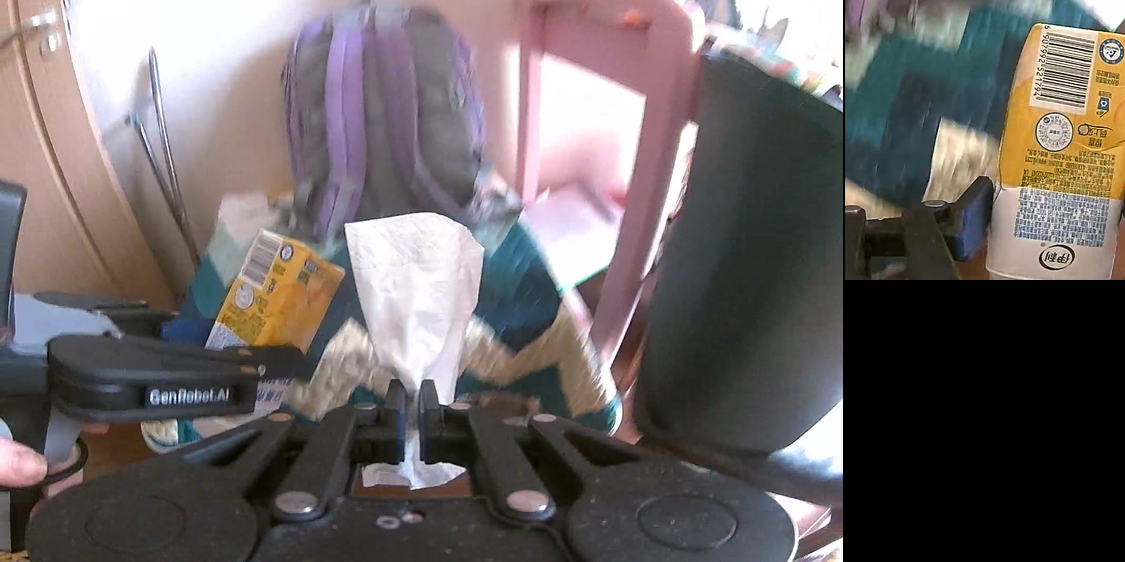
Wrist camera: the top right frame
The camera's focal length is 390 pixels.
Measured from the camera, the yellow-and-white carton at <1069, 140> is 12.4 cm away.
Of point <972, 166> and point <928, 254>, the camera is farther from point <972, 166>.
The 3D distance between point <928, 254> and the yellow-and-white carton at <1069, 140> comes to 6.3 cm.
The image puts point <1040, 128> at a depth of 12.6 cm.
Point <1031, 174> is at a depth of 12.6 cm.
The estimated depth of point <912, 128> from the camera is 44.3 cm.
